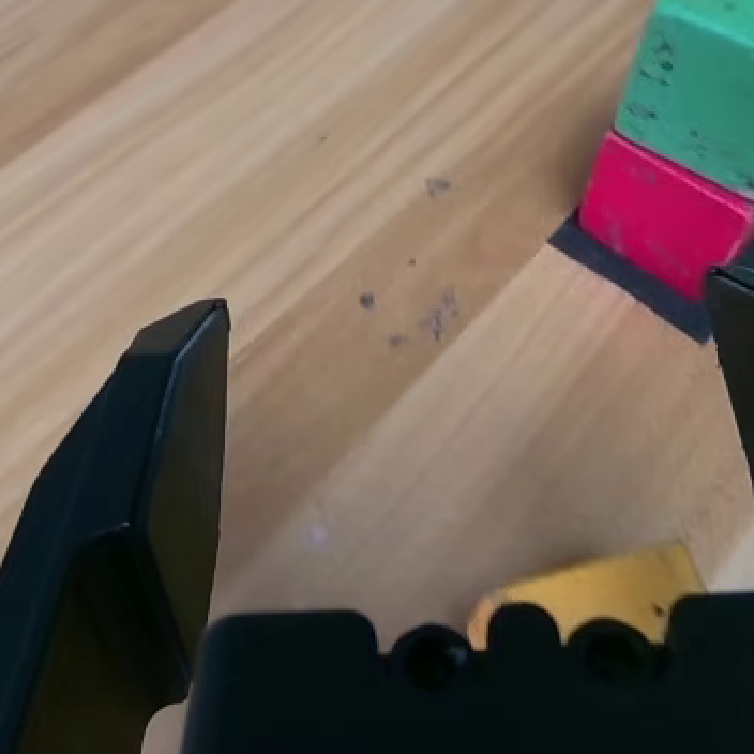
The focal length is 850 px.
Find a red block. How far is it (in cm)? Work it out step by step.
Pixel: (680, 225)
Endpoints: (590, 186), (738, 254)
Apparent span = √((738 − 590)² + (254 − 186)²) = 163 px
Physical span ≈ 3.9 cm
Depth = focal length × physical span ÷ apparent span = 850 × 3.9 ÷ 163 = 20.3 cm
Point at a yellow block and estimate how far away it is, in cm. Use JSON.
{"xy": [637, 585], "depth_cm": 14.8}
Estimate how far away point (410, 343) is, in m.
0.217
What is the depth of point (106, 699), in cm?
7.4
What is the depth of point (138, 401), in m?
0.090
